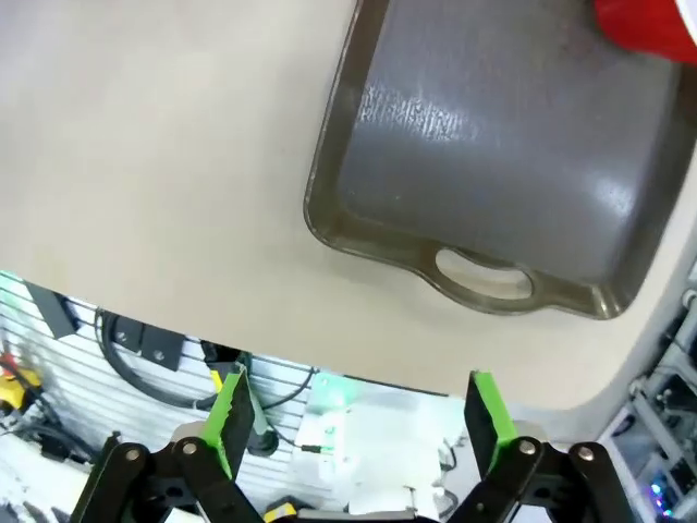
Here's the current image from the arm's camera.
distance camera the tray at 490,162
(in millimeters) 261
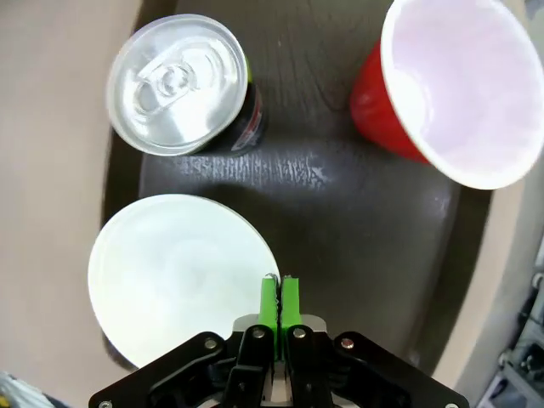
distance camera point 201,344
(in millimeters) 93
